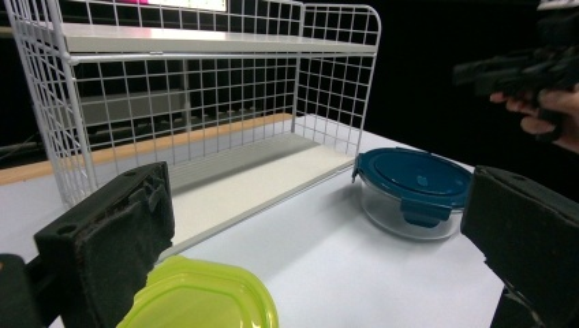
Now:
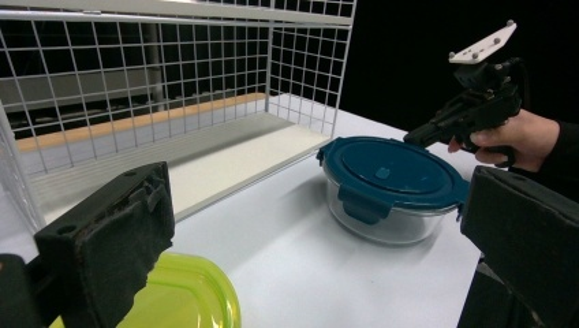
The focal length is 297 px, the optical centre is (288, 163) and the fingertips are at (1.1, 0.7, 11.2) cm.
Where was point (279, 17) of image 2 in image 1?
[306, 48]
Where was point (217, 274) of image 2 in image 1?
[256, 283]
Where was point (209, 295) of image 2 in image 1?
[249, 302]
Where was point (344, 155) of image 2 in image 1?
[378, 165]
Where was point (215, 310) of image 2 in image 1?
[254, 316]
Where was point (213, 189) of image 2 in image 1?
[246, 204]
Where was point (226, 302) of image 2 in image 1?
[264, 309]
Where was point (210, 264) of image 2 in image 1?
[249, 274]
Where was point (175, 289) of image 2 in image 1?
[217, 294]
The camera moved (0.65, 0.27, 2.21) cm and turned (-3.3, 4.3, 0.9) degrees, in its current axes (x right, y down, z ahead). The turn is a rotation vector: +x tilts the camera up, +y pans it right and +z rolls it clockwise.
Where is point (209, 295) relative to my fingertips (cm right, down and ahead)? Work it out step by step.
Match in image 1: (249, 302)
Lens distortion: small
Corrected for the turn = (249, 302) rotated by (3.3, -4.3, -0.9) degrees = (229, 284)
Parallax in x = 229 − 209 = 20 px
Pixels from centre = 229 − 288 = -59 px
Depth = (focal length × move right − pixels from centre × move ahead) ÷ parallax = (297 × 0.65 − (-59) × 2.21) ÷ 20 = (193.05 − (-130.39)) ÷ 20 = 323.44 ÷ 20 = 16.2 cm
Right of the camera = (x − centre x) × depth ÷ focal length = (209 − 288) × 16.2 ÷ 297 = -4.3 cm
Down from the camera = (y − centre y) × depth ÷ focal length = (295 − 163) × 16.2 ÷ 297 = 7.2 cm
From the fingertips = (right, down, depth) − fingertips = (-4.3, 7.2, 16.2) − (1.1, 0.7, 11.2) = (-5.4, 6.5, 5.0) cm
Would closing now pinch that exact spot? no
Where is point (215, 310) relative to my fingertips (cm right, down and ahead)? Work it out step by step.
Match in image 1: (254, 316)
Lens distortion: small
Corrected for the turn = (254, 316) rotated by (3.3, -4.3, -0.9) degrees = (235, 297)
Parallax in x = 235 − 215 = 20 px
Pixels from centre = 235 − 288 = -53 px
Depth = (focal length × move right − pixels from centre × move ahead) ÷ parallax = (297 × 0.65 − (-53) × 2.21) ÷ 20 = (193.05 − (-117.13)) ÷ 20 = 310.18 ÷ 20 = 15.5 cm
Right of the camera = (x − centre x) × depth ÷ focal length = (215 − 288) × 15.5 ÷ 297 = -3.8 cm
Down from the camera = (y − centre y) × depth ÷ focal length = (310 − 163) × 15.5 ÷ 297 = 7.7 cm
From the fingertips = (right, down, depth) − fingertips = (-3.8, 7.7, 15.5) − (1.1, 0.7, 11.2) = (-4.9, 7.0, 4.3) cm
Would closing now pinch that exact spot? no
